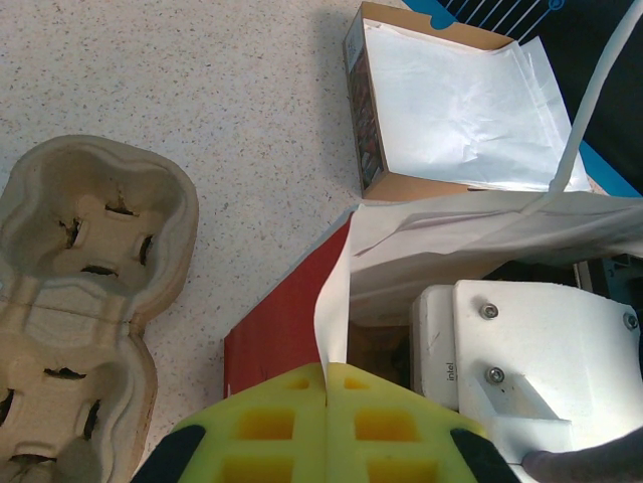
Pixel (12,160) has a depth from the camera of 31.1 cm.
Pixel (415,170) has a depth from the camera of 39.0 cm.
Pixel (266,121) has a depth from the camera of 40.0 cm.
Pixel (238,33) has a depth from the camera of 42.6 cm.
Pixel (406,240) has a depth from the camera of 13.0 cm.
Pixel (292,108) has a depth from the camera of 41.5 cm.
